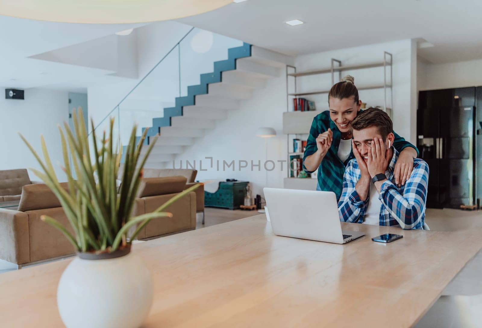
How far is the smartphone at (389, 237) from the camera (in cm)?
165.6
